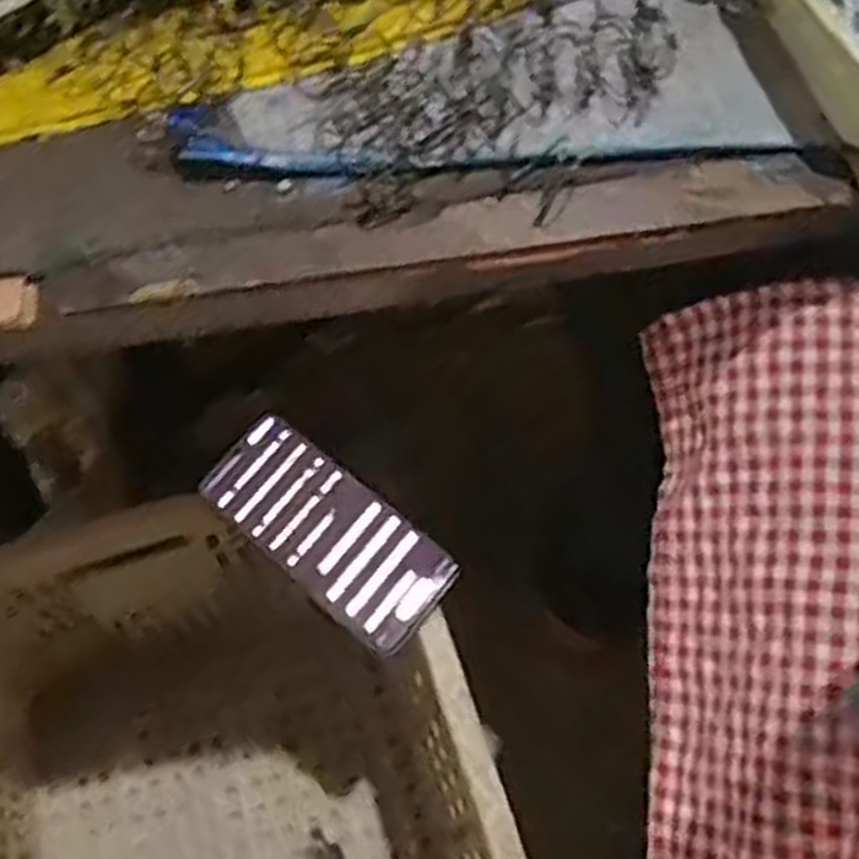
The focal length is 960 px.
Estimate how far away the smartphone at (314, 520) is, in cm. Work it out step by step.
Edge pixels: (228, 451), (427, 617)
Real size parallel to the image plane ≈ 15.8 cm
Apparent size = √((427 − 228)² + (617 − 451)²) = 259 px
Depth = focal length × real size ÷ apparent size = 960 × 15.8 ÷ 259 = 58.6 cm
